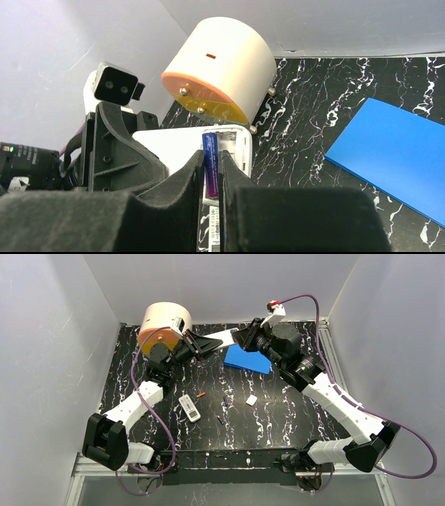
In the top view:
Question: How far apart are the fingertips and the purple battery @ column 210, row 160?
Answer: 0.6 centimetres.

